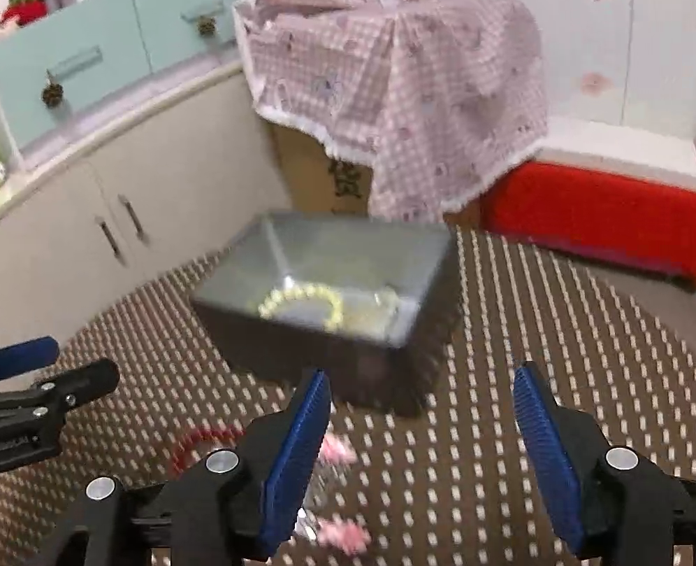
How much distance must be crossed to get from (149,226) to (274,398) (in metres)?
0.78

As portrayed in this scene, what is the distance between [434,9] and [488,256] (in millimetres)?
731

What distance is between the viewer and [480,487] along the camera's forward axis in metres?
0.19

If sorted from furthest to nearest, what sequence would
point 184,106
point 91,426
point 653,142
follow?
point 653,142 → point 184,106 → point 91,426

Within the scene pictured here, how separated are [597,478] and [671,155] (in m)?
1.36

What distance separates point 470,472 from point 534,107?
1221 mm

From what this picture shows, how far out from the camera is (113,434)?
0.27 m

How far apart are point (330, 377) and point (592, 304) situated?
7.19 inches

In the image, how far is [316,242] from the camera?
267 mm

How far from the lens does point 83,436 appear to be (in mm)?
268

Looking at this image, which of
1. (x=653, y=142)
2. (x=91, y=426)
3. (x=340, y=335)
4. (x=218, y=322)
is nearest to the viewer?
(x=340, y=335)

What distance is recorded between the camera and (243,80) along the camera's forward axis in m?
0.99

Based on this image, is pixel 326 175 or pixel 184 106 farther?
pixel 326 175

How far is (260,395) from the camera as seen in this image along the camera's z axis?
271 millimetres

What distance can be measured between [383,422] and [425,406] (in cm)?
2.6

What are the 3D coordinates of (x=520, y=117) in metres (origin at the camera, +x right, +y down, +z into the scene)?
(0.485, -0.483, 1.112)

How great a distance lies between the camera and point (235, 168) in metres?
1.07

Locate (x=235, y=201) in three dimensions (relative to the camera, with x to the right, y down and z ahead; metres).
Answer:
(-0.300, -0.209, 1.097)

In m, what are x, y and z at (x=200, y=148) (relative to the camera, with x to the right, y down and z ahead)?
(-0.363, -0.314, 0.961)

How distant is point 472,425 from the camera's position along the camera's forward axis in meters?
0.22

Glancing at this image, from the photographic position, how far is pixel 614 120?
119.2 cm

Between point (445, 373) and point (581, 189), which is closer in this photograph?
point (445, 373)
